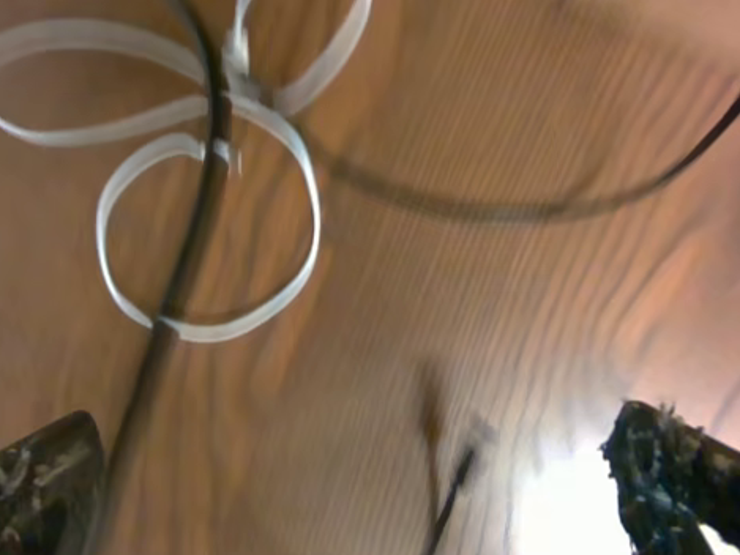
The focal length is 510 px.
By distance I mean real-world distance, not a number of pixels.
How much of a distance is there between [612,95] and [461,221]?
10.7 centimetres

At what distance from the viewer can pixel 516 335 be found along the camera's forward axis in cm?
28.9

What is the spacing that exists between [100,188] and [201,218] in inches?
2.47

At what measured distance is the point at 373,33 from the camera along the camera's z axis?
0.936 feet

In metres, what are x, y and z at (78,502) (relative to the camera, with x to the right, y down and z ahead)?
(-0.048, 0.037, 0.080)

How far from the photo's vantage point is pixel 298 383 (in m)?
0.29

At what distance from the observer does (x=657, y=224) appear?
0.939ft

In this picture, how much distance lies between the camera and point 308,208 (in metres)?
0.29

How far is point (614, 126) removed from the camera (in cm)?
28.5

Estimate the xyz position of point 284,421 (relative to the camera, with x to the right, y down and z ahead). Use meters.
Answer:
(-0.049, 0.083, 0.292)

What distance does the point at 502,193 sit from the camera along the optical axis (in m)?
0.29

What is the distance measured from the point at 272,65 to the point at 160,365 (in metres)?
0.18

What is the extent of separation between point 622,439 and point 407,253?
20.3 cm

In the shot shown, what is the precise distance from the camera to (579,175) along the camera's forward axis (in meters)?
0.29

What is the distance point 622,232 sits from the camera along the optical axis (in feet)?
0.94

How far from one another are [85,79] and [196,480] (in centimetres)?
24.2

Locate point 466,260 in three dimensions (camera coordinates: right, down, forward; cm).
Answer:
(5.3, -0.9, 28.8)

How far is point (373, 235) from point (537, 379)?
0.398 ft
